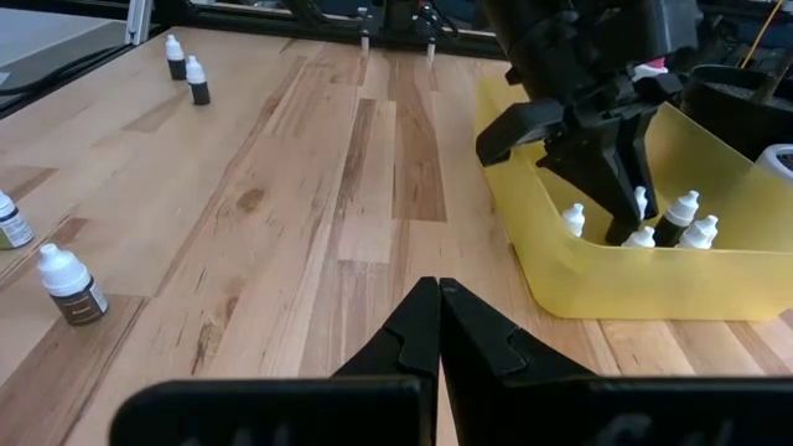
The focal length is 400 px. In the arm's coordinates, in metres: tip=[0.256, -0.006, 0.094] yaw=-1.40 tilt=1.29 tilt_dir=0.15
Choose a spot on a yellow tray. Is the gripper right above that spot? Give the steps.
Yellow tray: at (544, 268)
Going straight down, the gripper lands: below the image
Offset right in the image ~ 0.085 m
Offset up in the image ~ 0.100 m
Image right, in the arm's axes = (cos(yaw), sin(yaw)) = (cos(-1.40), sin(-1.40)) = (0.170, -0.985)
Image up, in the arm's axes = (-sin(yaw), cos(yaw)) = (0.985, 0.170)
Move = offset right * image right + offset up * image up = 0.085 * (0.170, -0.985) + 0.100 * (0.985, 0.170) = (0.113, -0.067) m
Target = tip + move = (0.256, -0.006) + (0.113, -0.067) = (0.369, -0.073) m
Distance to move = sqrt(0.113**2 + (-0.067)**2) = 0.131 m
Lined up (within 0.02 m)? 0.131 >= 0.02, so no
